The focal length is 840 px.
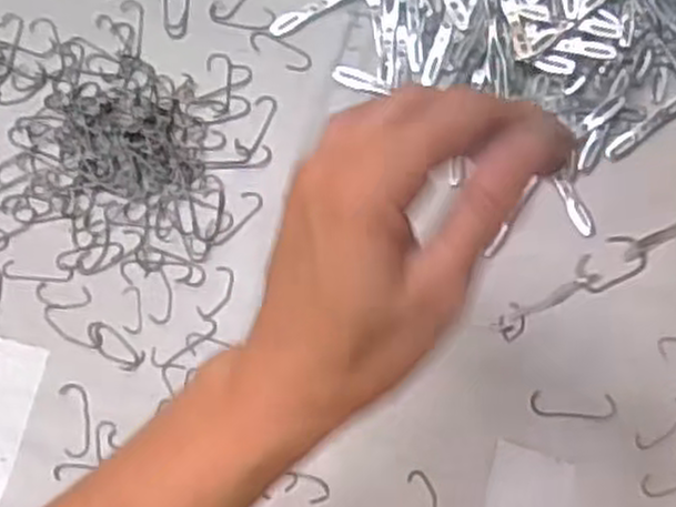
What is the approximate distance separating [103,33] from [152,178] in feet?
0.349

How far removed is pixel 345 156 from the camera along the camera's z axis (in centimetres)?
24.6

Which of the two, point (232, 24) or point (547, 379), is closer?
point (547, 379)

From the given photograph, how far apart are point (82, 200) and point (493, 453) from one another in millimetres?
287

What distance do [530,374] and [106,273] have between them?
0.257 meters

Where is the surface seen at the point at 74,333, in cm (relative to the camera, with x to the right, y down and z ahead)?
(-15.2, 4.8, 49.7)

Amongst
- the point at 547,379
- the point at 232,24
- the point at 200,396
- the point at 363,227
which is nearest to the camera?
the point at 363,227

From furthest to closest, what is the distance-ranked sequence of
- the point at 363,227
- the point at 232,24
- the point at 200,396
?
the point at 232,24 → the point at 200,396 → the point at 363,227

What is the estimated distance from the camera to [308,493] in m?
0.463

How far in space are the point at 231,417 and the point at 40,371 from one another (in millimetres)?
273

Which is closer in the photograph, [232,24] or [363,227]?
[363,227]

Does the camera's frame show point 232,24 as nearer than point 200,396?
No

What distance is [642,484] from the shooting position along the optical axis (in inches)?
18.03

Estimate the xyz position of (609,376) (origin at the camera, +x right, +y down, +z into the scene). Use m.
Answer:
(0.158, 0.072, 0.475)

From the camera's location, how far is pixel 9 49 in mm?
552

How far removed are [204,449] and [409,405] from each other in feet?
0.765

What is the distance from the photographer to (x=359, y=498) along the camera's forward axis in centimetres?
46.2

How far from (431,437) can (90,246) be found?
233mm

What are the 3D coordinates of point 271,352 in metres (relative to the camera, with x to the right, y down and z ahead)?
(-0.020, 0.030, 0.254)

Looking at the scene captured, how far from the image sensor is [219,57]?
54.8cm

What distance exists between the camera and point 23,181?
1.726 ft

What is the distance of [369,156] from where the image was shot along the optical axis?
0.242 meters

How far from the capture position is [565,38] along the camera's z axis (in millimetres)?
527
